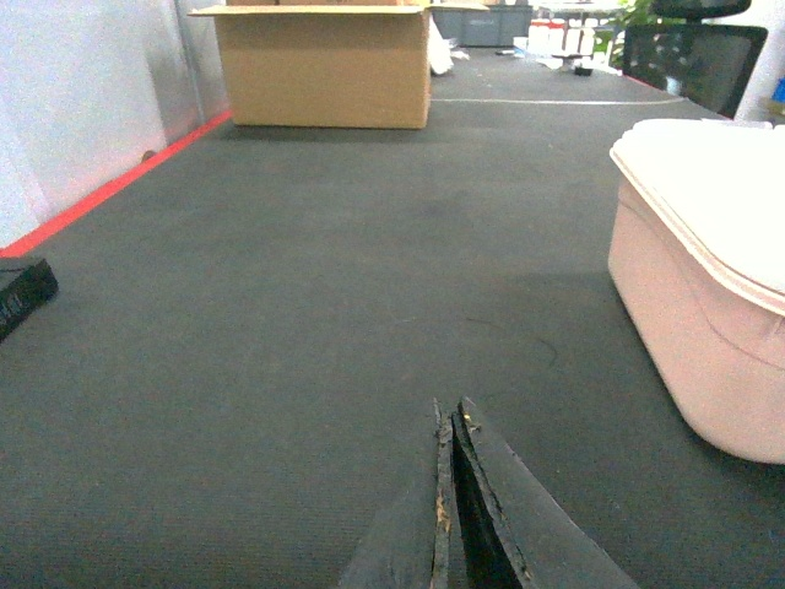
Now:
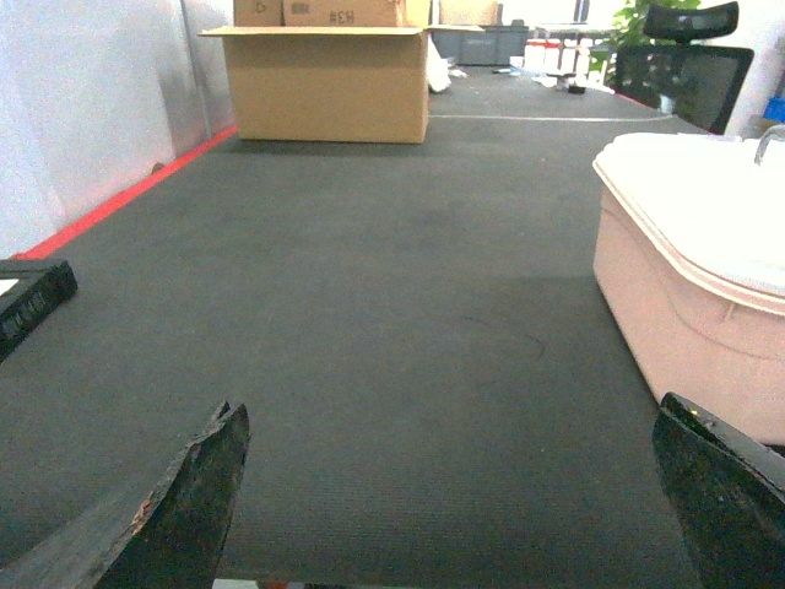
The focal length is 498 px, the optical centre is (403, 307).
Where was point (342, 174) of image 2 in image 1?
[341, 162]
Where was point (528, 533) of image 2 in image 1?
hidden
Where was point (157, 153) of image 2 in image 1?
[148, 141]
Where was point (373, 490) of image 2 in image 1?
[373, 517]
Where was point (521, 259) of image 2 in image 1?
[530, 254]
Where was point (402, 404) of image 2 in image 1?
[405, 418]
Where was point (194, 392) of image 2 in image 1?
[180, 404]
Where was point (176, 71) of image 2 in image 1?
[166, 54]
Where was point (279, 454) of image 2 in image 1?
[270, 476]
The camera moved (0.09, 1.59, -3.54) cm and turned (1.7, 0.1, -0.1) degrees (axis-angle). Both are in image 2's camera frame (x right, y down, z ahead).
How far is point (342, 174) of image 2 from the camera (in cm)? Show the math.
Same point in image 1: (341, 162)
Lens distortion: small
Without the rotation = (341, 162) rotated by (-1.7, -0.1, 0.1) degrees = (341, 178)
Disparity in y = 178 - 174 = 4 px, too small to triangulate
Depth: about 97.9 cm
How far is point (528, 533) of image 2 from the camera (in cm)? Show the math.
Same point in image 1: hidden, so can't triangulate
Depth: about 33.0 cm
